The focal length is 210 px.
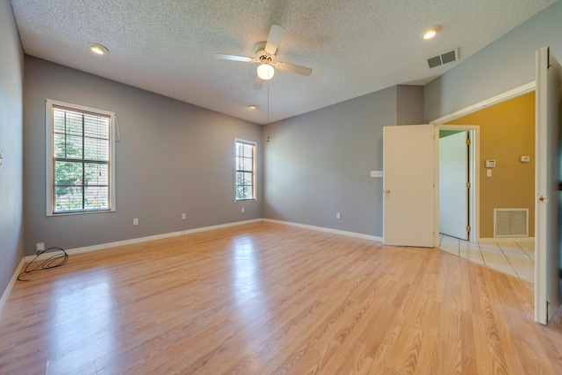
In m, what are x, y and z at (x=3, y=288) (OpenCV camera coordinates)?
(-2.49, 0.91, 1.92)

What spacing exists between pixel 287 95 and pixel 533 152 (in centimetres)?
467

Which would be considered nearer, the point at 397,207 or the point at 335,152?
the point at 397,207

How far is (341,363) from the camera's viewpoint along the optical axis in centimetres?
129

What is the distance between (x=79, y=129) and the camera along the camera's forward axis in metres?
3.39

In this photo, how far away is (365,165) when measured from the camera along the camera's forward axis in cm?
431

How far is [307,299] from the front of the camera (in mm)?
2011

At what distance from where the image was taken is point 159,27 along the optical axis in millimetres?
2385

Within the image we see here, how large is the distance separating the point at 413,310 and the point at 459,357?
0.50 meters

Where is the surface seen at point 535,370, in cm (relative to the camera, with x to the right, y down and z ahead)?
(148, 106, 124)

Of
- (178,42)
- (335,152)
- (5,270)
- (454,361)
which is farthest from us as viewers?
(335,152)

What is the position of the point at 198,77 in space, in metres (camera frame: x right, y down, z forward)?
(-1.35, -1.80, 3.50)

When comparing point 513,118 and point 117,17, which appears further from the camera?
point 513,118

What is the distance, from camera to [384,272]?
2626 mm

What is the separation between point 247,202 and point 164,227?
7.24ft

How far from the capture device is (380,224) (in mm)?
4088

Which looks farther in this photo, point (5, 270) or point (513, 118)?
point (513, 118)

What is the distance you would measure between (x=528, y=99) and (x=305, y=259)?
16.3ft

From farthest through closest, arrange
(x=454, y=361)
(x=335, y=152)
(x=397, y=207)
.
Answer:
(x=335, y=152), (x=397, y=207), (x=454, y=361)

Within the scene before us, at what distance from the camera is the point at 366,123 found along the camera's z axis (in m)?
4.27

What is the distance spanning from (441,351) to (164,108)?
5203 millimetres

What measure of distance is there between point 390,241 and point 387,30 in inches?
125

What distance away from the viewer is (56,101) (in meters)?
3.14
